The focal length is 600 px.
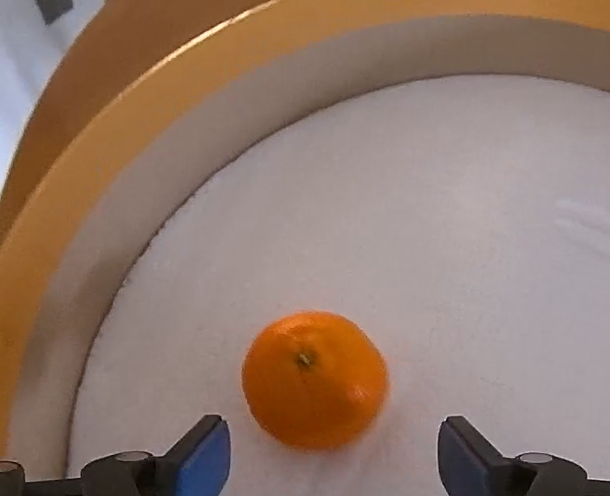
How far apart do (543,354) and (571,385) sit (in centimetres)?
1.5

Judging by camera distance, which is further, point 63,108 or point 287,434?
point 63,108

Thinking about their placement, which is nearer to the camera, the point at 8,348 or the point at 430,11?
the point at 8,348

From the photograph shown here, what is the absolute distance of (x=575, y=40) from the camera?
0.25 meters

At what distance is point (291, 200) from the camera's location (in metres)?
0.25

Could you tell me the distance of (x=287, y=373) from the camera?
17.1 cm

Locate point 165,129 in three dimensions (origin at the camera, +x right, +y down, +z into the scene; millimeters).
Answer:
(-51, -44, 215)

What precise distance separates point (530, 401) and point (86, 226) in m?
0.16

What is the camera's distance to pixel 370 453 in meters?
0.19

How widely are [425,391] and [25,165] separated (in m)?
0.25

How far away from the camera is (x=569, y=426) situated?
0.19 meters

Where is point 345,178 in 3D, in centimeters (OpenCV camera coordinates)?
(1.7, -2.9, 25.4)

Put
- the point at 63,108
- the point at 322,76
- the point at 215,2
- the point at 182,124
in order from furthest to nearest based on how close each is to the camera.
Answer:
the point at 215,2 → the point at 63,108 → the point at 322,76 → the point at 182,124

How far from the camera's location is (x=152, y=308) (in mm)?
228

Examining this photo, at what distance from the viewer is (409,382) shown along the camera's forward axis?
20.3cm

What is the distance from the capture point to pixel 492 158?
0.828 feet

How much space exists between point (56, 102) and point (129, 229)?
6.73 inches

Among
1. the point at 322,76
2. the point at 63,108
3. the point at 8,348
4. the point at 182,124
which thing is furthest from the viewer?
the point at 63,108

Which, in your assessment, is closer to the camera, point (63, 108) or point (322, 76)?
point (322, 76)

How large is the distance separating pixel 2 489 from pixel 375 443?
0.451 ft

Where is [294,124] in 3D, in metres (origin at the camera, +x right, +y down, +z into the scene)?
(-0.005, -0.056, 0.272)

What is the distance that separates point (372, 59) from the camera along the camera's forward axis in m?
0.26

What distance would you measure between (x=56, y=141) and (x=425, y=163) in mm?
205
